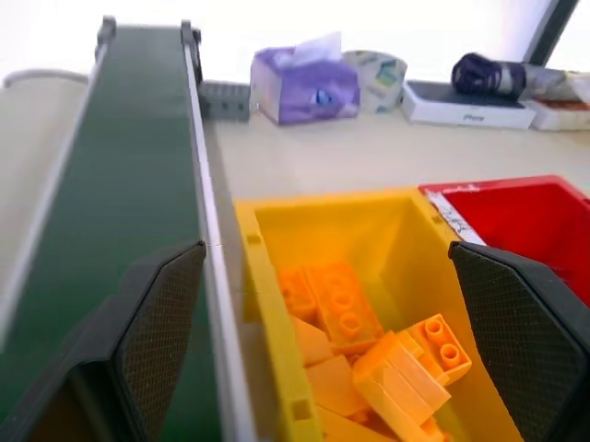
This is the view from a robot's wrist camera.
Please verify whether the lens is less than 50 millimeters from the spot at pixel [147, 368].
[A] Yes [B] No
B
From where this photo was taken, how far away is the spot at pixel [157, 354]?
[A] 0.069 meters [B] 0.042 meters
A
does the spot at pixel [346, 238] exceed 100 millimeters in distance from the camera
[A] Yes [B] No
A
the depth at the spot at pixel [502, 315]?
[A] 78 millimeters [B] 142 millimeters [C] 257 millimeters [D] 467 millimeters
A
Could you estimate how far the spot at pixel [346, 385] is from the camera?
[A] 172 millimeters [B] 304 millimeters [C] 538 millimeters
A
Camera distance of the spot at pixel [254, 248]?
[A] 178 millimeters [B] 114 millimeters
A
